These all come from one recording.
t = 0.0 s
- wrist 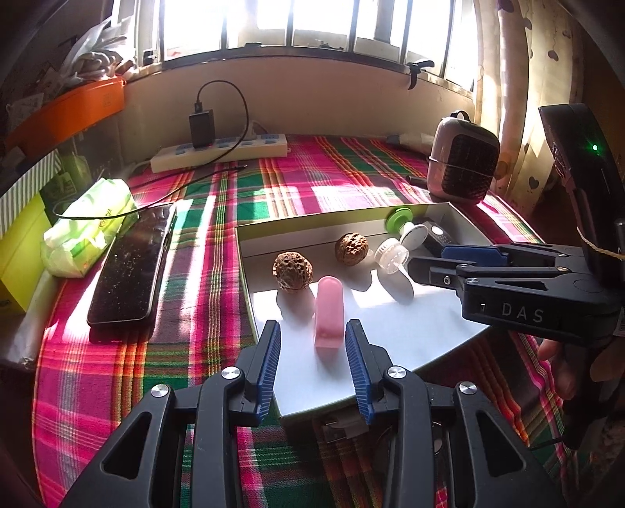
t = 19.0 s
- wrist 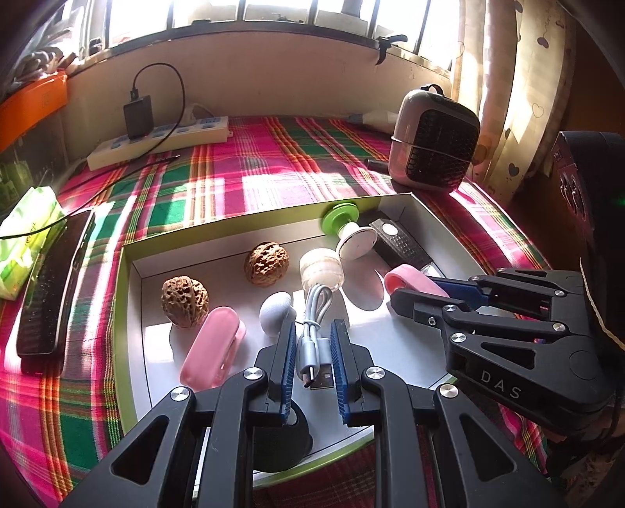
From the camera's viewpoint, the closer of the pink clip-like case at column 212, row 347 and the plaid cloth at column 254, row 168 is the pink clip-like case.
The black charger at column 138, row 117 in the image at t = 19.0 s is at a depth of 0.25 meters.
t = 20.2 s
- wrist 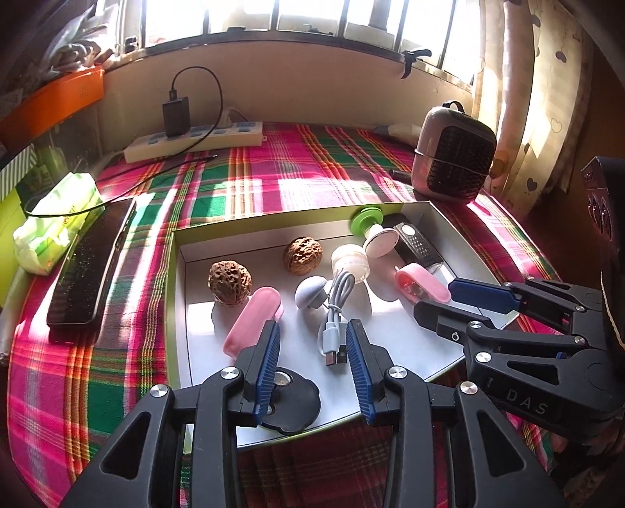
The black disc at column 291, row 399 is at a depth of 0.10 meters.
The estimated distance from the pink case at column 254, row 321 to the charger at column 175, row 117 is 0.38 meters.
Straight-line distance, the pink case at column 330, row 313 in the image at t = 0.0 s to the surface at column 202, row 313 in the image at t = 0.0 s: 0.10 meters.
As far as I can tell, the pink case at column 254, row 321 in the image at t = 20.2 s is 0.13 meters from the camera.
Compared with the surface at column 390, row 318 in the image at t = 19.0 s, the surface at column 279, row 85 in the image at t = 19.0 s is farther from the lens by 0.23 meters.
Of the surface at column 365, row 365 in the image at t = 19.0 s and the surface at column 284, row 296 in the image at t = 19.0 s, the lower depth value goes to the surface at column 365, row 365 in the image at t = 19.0 s.
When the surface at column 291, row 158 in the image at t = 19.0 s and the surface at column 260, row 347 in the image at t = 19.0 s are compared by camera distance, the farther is the surface at column 291, row 158 in the image at t = 19.0 s.
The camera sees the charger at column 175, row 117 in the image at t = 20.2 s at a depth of 0.30 meters.
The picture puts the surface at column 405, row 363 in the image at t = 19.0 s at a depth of 0.14 meters.
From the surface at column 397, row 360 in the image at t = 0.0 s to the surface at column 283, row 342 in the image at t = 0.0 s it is 0.08 meters.
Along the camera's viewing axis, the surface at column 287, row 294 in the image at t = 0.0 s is 0.18 meters out.
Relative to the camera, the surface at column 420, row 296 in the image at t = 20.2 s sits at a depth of 0.17 meters.
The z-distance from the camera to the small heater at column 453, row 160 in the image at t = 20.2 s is 0.25 meters.
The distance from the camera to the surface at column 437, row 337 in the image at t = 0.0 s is 0.16 meters.
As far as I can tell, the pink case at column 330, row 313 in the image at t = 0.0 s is 0.15 meters from the camera.
